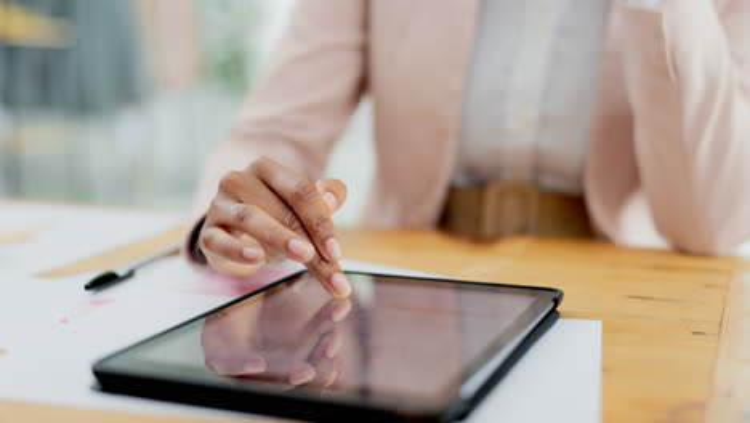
- Looking at this picture, how long is the tablet screen (meters)?
- ~0.233 meters
- In this image, which is closer: the black pen or the tablet screen?
- the tablet screen
- The tablet screen located at 346,340 from the black pen located at 127,271, distance (meters)?
- ~0.252 meters
